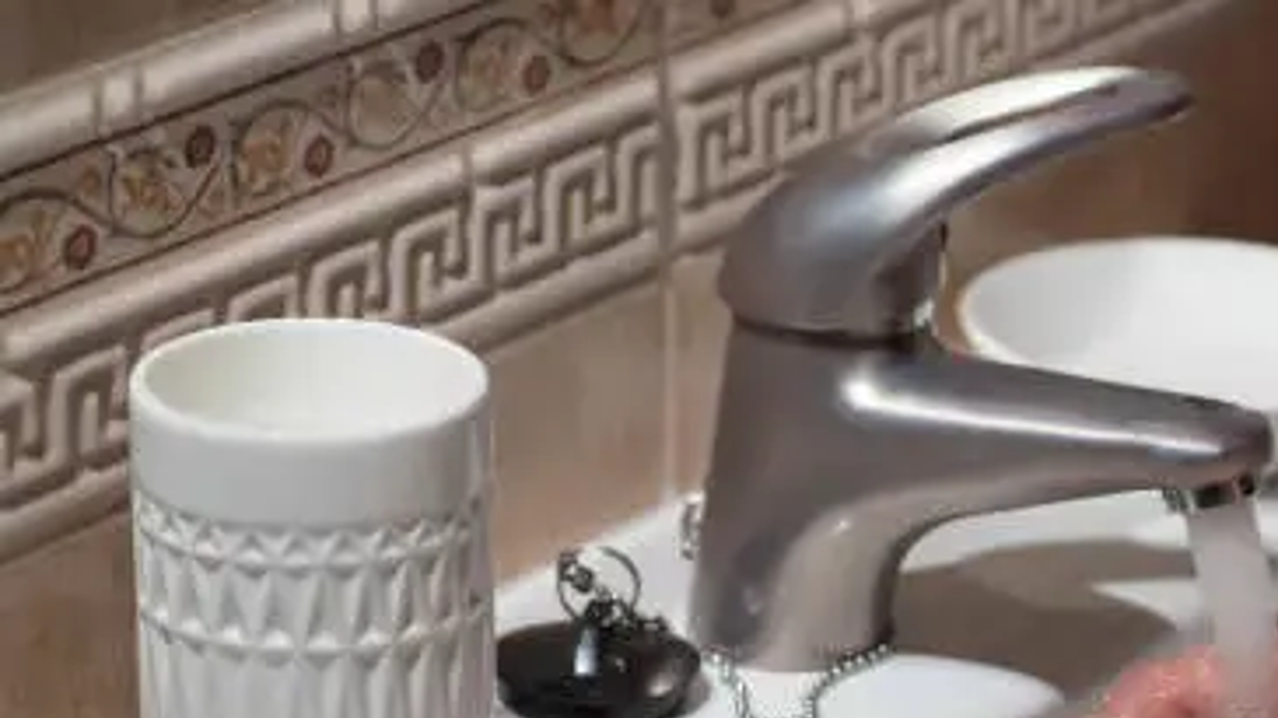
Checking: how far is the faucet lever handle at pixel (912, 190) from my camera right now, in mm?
Approx. 1133mm.
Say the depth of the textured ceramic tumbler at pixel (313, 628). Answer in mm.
Approx. 1035mm.
